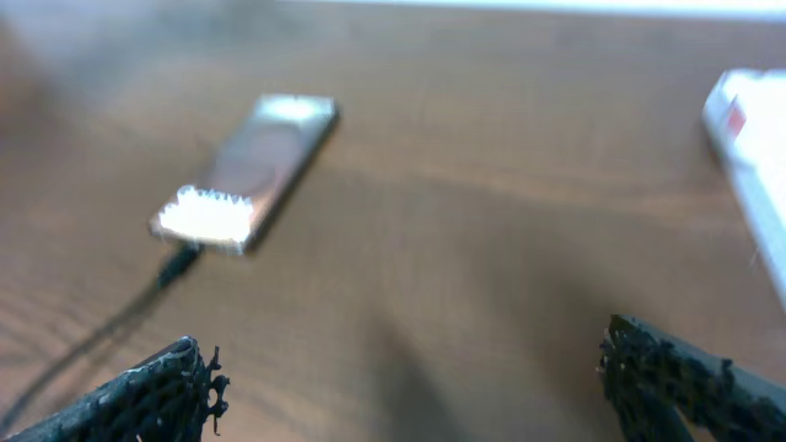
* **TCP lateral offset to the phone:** 11.5 centimetres left
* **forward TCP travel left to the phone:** 16.8 centimetres
